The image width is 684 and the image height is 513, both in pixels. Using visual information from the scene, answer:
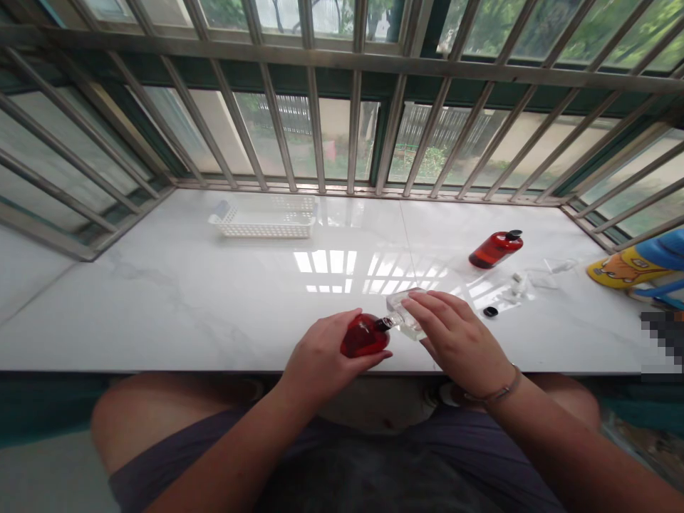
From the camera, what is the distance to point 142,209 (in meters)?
0.692

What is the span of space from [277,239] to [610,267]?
868 mm

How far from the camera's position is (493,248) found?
1.677ft

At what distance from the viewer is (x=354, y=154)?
62.7 cm

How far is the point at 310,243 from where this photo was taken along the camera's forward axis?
632 millimetres

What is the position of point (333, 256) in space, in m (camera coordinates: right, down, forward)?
(-0.040, -0.005, 1.202)

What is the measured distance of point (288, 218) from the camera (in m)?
0.744

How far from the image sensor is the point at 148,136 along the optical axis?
67.3 cm

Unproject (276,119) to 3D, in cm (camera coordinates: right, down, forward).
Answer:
(-16.2, -45.3, 55.7)

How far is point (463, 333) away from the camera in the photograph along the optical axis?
0.247 metres

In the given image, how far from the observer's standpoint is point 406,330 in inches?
12.68

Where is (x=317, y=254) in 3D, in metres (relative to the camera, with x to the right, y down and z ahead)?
(-0.126, -0.012, 1.193)

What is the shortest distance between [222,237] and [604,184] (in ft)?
4.116

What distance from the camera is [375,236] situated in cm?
64.5

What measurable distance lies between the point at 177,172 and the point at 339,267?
2.895 feet
